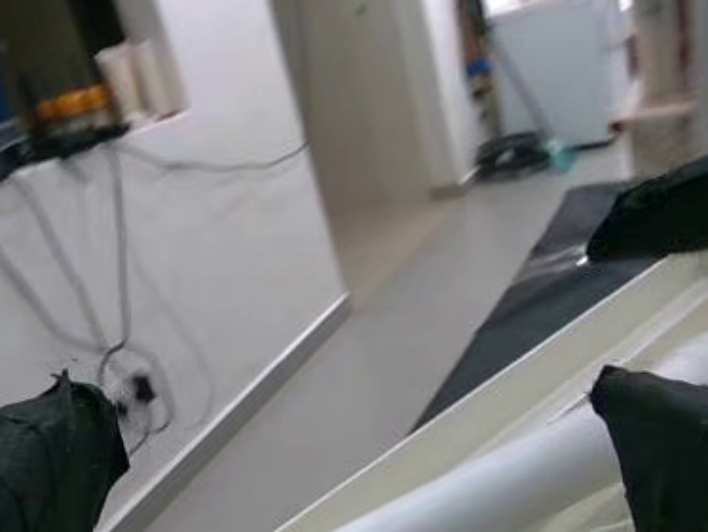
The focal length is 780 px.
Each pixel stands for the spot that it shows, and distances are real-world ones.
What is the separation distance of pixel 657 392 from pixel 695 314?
0.374 meters

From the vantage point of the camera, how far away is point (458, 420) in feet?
1.154

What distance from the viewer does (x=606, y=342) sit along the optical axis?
429 millimetres

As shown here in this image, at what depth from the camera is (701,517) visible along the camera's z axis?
0.080 meters

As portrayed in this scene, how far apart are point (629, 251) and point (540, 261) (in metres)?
0.363

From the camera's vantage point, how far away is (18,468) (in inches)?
2.86

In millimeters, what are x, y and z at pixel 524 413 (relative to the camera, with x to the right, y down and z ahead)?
(82, 71, 376)

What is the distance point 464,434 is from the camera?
35.1cm

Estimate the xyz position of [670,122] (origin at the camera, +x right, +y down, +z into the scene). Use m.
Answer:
(0.424, -0.191, 1.082)

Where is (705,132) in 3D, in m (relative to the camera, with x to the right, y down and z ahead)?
(0.227, -0.086, 0.524)

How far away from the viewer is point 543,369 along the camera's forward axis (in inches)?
15.51

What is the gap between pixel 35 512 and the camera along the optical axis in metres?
0.074

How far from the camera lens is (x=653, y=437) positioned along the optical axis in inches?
3.58

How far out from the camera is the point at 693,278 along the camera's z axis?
0.495m

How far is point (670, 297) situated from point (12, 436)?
1.502 ft
